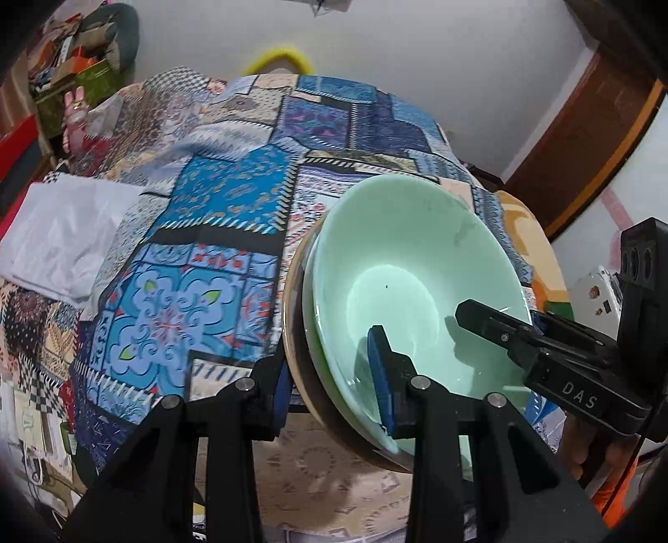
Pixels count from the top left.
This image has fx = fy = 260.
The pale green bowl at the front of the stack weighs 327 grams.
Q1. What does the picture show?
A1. Black gripper jaws are around a stack of tilted dishes, with a pale green bowl at the front, above a blue patchwork-patterned cloth.

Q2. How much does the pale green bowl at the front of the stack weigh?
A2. It weighs 327 grams.

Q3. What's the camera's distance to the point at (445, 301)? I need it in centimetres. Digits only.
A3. 16.0

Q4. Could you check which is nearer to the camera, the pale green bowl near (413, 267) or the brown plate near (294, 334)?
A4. brown plate

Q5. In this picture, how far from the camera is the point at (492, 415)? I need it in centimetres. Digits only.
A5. 5.7

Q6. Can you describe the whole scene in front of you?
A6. Your gripper's black jaws are at a stack of dishes held on edge, with a pale green bowl facing you and a brown rim behind it. Beneath them is a surface covered with a patchwork-patterned cloth, mostly blue, with a folded white cloth on the left. A pale wall and a brown door are in the background, and a hand with an orange sleeve is at the lower right.

